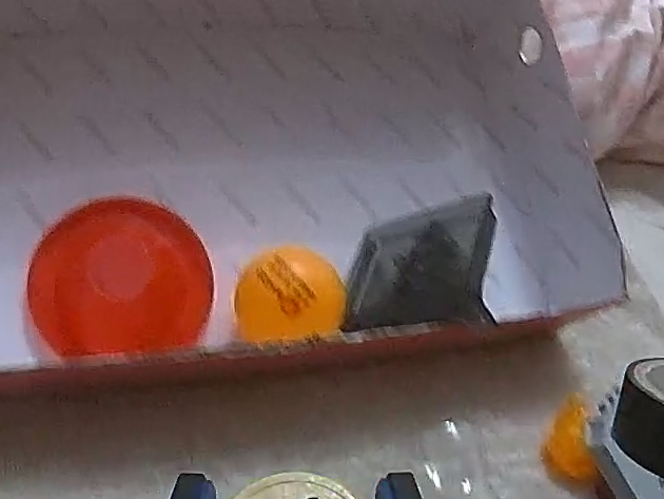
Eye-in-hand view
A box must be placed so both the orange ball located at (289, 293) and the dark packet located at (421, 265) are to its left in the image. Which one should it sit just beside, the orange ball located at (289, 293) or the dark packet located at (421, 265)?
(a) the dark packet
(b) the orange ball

(a) the dark packet

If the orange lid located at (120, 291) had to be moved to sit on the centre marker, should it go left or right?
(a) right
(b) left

(a) right

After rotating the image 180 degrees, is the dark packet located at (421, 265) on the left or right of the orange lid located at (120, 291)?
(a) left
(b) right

(a) left

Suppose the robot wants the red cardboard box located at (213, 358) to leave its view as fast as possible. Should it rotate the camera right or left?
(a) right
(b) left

(a) right

